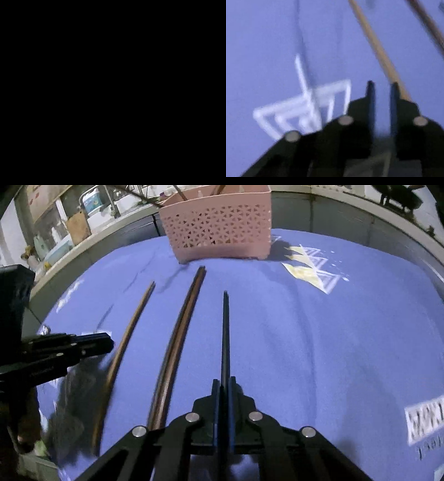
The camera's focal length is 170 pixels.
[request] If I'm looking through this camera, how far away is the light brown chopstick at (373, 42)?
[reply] 0.147 metres
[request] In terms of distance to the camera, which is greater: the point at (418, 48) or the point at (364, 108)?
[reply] the point at (418, 48)
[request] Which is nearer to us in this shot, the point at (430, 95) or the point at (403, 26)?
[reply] the point at (430, 95)
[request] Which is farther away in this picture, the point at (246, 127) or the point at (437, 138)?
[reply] the point at (246, 127)
